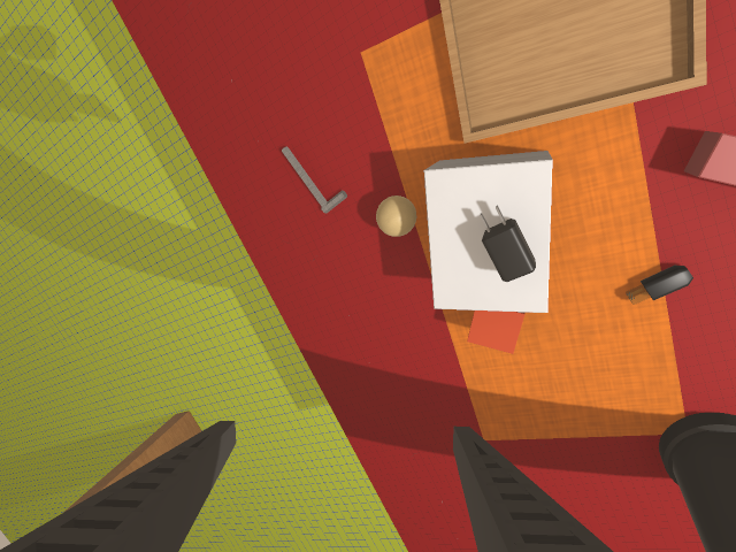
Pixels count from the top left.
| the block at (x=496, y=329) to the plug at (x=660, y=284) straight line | 0.14 metres. |
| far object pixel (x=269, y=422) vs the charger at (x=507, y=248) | Pixel (x=269, y=422). |
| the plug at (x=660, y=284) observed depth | 0.35 metres. |
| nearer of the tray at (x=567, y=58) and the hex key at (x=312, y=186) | The tray. |
